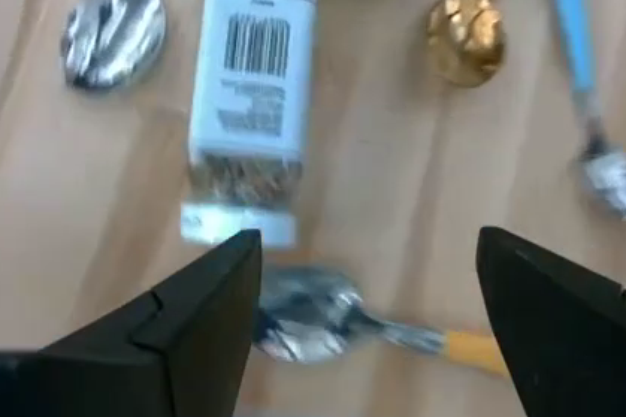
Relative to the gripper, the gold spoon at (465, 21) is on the right.
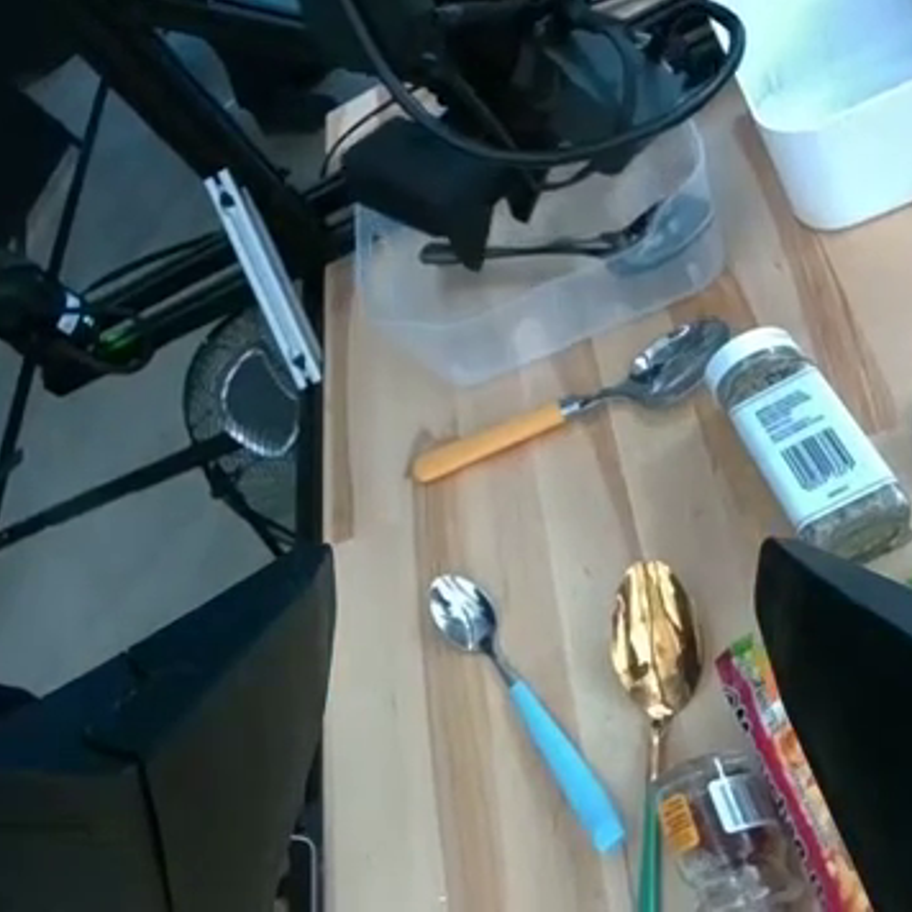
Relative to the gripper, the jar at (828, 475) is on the right.
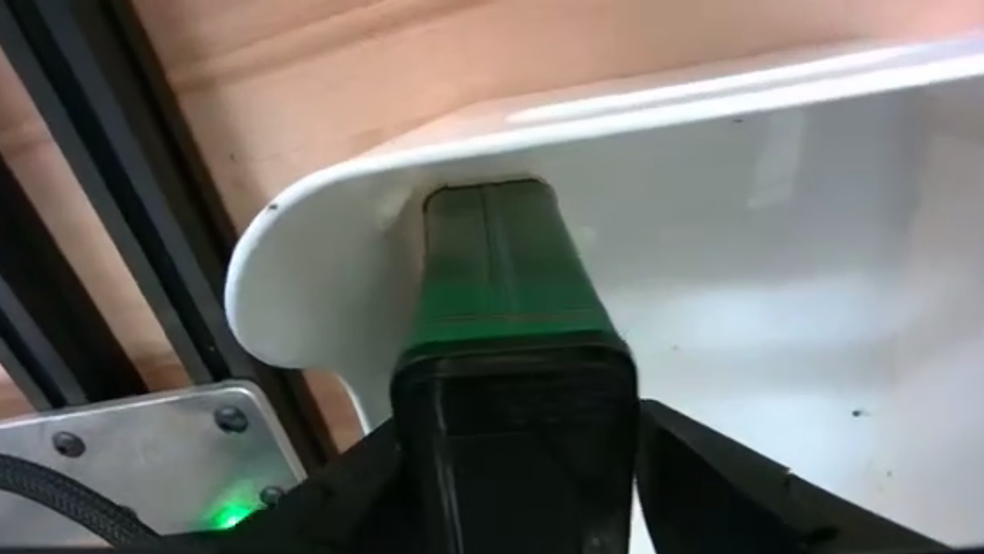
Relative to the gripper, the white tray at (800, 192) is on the right.
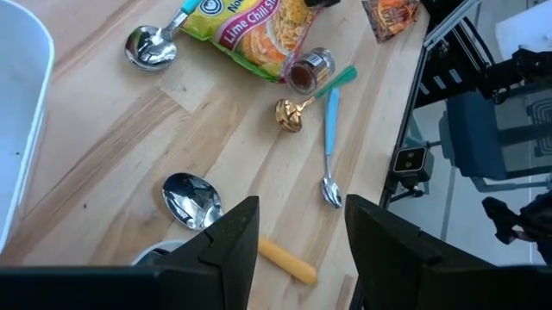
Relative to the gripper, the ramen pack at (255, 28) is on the left.
